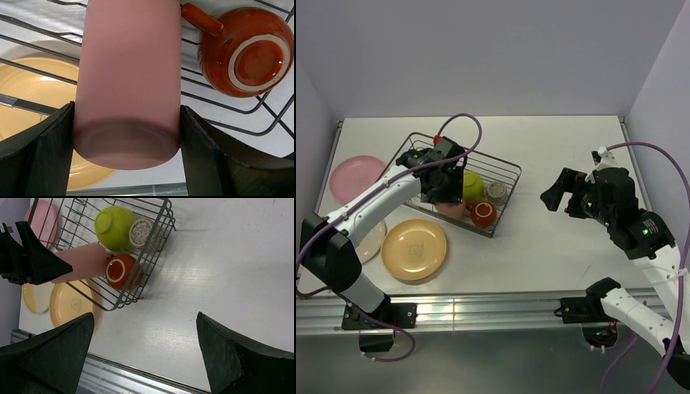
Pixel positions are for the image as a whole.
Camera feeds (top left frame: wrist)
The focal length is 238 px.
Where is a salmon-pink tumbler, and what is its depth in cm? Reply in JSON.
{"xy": [130, 67], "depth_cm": 12.4}
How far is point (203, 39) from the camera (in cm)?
21.5
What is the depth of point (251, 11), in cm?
19.2
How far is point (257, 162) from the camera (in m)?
0.063
